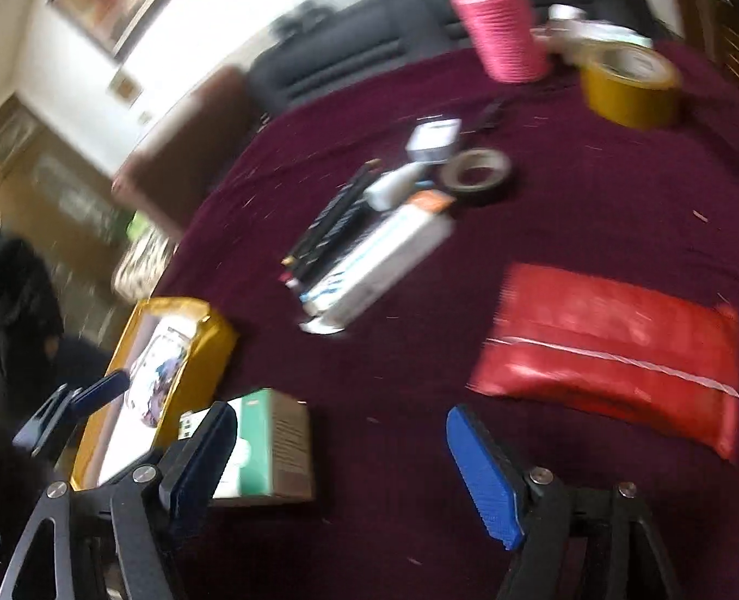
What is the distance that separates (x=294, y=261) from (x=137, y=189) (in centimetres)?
125.5

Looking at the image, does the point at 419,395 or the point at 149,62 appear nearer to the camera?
the point at 419,395

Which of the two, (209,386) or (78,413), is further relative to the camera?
(209,386)

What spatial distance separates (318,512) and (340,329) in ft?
0.451

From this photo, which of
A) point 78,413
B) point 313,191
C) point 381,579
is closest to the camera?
point 381,579

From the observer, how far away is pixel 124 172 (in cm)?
104.4

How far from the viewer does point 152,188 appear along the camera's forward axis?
1.153m

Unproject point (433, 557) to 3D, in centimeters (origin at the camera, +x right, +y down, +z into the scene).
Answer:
(3.9, 14.0, 14.1)

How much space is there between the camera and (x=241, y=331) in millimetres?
322

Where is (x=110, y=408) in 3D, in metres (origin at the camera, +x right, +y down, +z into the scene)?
(-0.377, 0.157, 0.363)

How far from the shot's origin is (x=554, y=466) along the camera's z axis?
140 millimetres

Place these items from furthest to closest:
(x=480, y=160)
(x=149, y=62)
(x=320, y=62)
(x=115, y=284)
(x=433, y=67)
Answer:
(x=115, y=284), (x=149, y=62), (x=320, y=62), (x=433, y=67), (x=480, y=160)

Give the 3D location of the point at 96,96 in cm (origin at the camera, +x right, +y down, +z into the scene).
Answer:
(-214.1, -172.4, 163.2)

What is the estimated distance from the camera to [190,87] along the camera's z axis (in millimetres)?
1626

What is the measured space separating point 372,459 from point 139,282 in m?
2.361

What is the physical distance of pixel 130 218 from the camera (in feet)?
8.624

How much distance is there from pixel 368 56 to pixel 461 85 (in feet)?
3.413

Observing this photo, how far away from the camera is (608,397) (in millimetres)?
128

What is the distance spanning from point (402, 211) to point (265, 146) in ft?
1.532

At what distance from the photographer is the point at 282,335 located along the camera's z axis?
288 millimetres

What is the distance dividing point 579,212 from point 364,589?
0.954 feet

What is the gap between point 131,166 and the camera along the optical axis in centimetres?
105.8

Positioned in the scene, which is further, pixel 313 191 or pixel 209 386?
pixel 313 191
